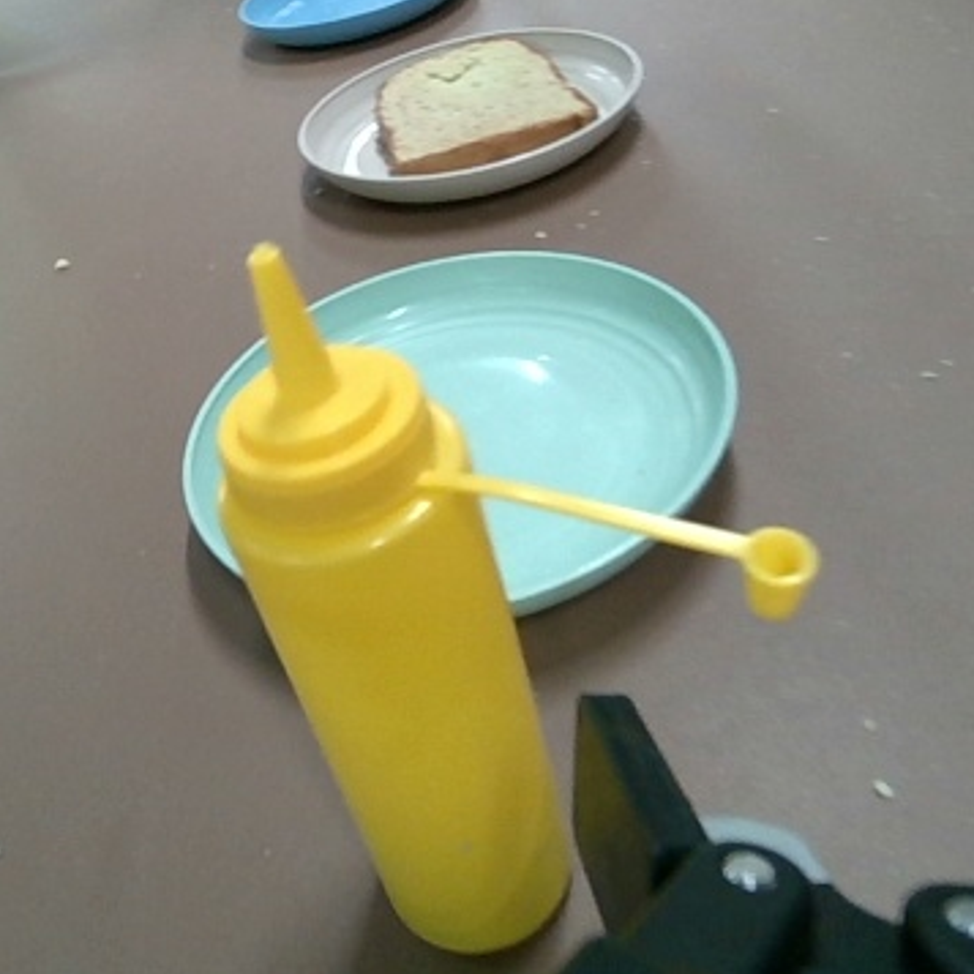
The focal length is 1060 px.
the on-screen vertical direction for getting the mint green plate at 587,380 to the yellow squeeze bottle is down
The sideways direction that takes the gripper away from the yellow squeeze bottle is left.
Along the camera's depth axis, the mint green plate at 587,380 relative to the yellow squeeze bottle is farther.
